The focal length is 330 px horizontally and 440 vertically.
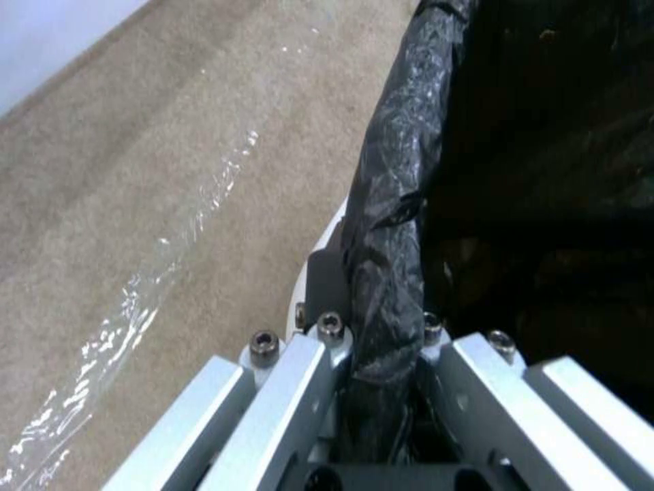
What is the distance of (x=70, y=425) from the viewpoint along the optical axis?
345mm

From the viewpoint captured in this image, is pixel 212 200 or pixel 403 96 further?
pixel 212 200

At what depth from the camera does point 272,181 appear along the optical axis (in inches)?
20.19

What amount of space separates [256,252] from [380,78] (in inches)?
15.05

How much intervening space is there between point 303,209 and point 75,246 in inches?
11.72

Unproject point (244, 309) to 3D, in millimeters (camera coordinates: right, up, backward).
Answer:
(-107, -63, -430)

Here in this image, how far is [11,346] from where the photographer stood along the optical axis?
0.360 metres

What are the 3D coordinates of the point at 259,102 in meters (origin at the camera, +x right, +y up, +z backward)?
(-0.114, 0.182, -0.566)

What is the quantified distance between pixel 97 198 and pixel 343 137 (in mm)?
376

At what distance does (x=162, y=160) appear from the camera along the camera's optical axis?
484 mm

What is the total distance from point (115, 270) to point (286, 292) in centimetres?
21.5

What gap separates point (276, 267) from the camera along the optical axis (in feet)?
1.515

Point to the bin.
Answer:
(395,191)

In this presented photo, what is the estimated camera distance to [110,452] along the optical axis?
344 millimetres

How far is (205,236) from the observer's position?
0.456 meters

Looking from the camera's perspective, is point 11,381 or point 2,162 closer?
point 11,381

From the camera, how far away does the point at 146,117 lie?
0.506 m

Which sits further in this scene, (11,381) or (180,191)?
(180,191)
